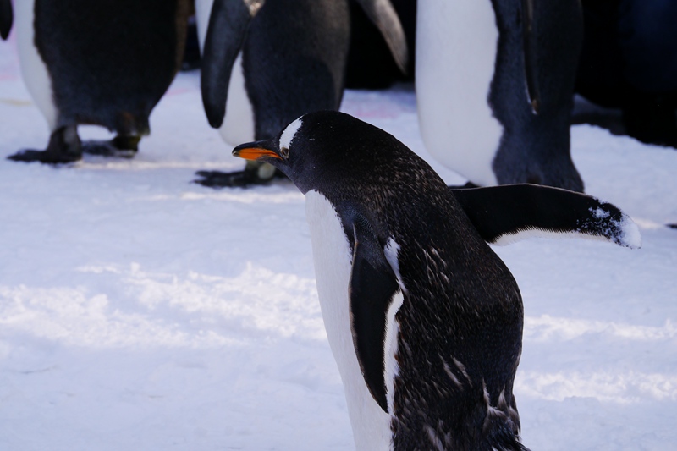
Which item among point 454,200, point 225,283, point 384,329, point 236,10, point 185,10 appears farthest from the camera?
point 185,10

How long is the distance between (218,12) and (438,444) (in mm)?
2793

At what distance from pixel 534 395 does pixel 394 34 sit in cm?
275

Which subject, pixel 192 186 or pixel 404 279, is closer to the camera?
pixel 404 279

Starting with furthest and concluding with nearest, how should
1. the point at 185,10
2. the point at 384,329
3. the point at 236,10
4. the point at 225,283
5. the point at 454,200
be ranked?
the point at 185,10, the point at 236,10, the point at 225,283, the point at 454,200, the point at 384,329

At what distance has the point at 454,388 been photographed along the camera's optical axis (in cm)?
196

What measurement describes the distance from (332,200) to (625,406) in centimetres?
82

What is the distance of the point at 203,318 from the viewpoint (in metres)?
3.22

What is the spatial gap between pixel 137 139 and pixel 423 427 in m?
4.12

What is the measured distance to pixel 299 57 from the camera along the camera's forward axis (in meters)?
5.04

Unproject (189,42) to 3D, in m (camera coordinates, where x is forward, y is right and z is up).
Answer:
(9.81, -0.89, 1.09)

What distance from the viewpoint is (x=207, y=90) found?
4.60 m

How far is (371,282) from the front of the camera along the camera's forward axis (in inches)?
71.1

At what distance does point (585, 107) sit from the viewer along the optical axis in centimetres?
890

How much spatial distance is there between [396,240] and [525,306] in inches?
61.2

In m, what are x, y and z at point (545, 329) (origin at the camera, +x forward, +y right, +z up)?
(3.25, 0.41, -0.21)

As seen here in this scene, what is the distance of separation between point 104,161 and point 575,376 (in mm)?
3196

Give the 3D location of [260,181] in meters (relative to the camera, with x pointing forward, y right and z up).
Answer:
(5.36, -0.25, 0.14)

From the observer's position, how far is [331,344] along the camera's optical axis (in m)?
2.24

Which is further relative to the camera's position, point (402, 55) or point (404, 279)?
point (402, 55)

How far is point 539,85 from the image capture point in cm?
442

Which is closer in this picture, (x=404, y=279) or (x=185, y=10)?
(x=404, y=279)

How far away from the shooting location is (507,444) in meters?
2.05
